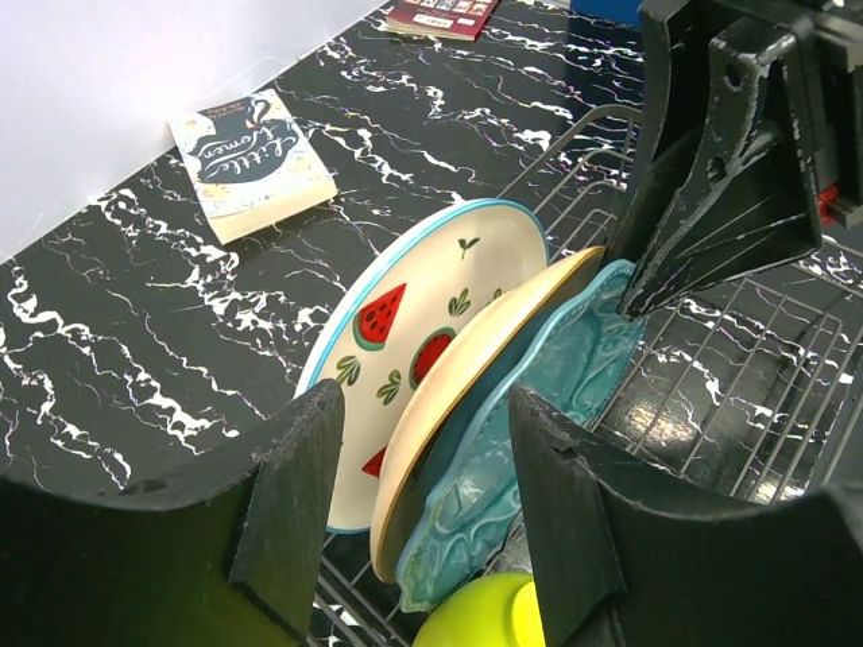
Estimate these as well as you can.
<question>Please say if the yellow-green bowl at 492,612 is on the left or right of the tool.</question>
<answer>Right</answer>
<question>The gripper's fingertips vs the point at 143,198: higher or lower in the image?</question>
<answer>Lower</answer>
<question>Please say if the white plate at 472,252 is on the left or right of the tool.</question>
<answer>Right</answer>
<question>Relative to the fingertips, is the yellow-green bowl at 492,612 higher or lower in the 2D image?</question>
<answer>Lower</answer>
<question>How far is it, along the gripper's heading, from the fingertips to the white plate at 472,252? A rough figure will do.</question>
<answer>~13 cm</answer>
